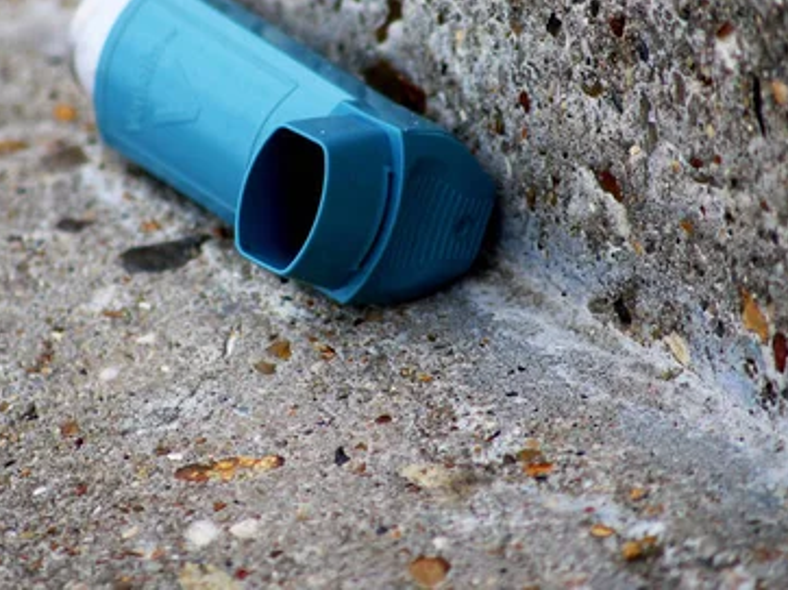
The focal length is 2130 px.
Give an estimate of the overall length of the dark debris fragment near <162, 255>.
Approx. 1.4 cm.

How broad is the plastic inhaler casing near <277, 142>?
Approx. 2.8 cm.

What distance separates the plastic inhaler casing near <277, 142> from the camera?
Approx. 32.1 cm.

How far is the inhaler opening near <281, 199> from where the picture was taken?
Approx. 32.2 cm.

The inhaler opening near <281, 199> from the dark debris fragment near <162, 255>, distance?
Approx. 2.9 cm.

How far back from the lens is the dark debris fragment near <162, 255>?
Approx. 34.2 cm.

